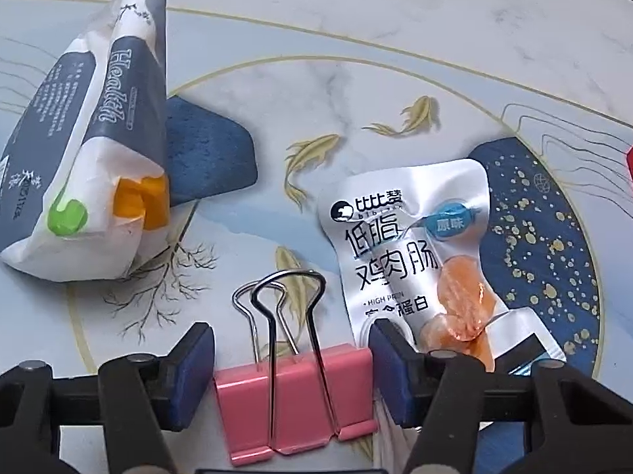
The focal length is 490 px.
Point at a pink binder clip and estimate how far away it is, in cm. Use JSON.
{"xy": [290, 405], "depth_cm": 14.3}
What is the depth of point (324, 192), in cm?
22.1
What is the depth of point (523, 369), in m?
0.158
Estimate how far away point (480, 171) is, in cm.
19.3
